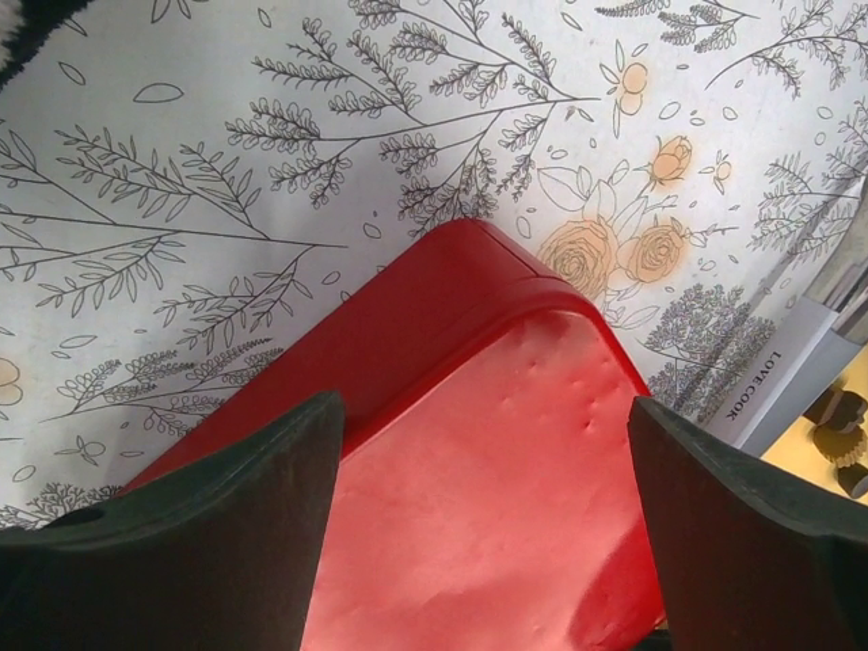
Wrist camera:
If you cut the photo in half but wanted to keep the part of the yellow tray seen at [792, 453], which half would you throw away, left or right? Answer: Left.
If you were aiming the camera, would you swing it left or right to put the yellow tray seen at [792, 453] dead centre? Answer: Right.
